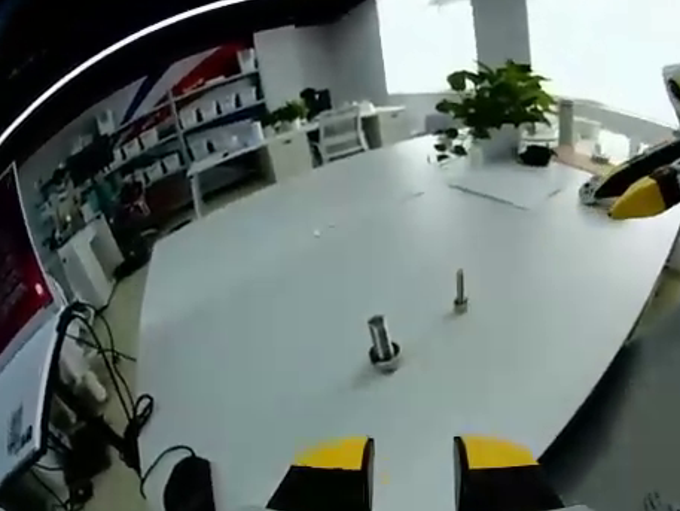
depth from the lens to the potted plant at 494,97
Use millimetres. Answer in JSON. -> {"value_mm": 856}
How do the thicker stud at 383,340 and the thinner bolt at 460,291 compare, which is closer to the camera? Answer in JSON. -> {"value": "thicker stud"}
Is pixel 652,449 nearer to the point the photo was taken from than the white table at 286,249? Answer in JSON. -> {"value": true}
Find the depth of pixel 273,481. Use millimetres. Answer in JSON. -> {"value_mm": 258}
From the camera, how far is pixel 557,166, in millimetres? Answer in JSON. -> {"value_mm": 840}
